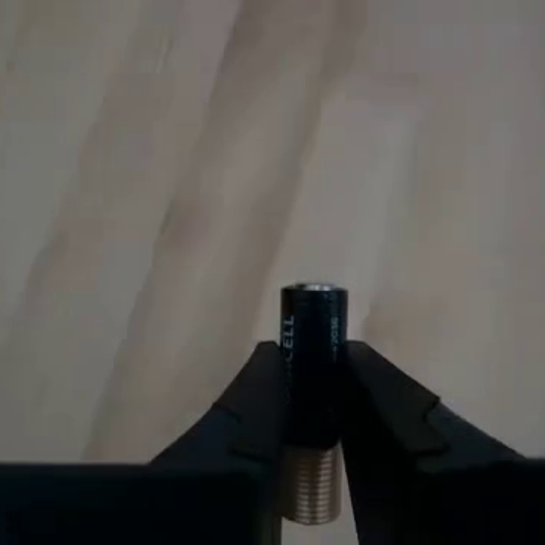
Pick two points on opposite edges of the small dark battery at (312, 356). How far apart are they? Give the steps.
Physical size ≈ 3.1 cm
Endpoints: (310, 447), (315, 283)
Size in the image = sqrt((315 - 310)^2 + (447 - 283)^2) = 164 px
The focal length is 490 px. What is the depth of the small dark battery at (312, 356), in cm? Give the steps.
Distance from the camera = focal length * physical size / size in the image = 490 * 3.1 / 164 = 9.3 cm
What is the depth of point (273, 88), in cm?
21.6
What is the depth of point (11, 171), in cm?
20.4
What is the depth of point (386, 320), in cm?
19.5
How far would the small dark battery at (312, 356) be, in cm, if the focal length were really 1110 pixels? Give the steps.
Distance from the camera = focal length * physical size / size in the image = 1110 * 3.1 / 164 = 21.0 cm
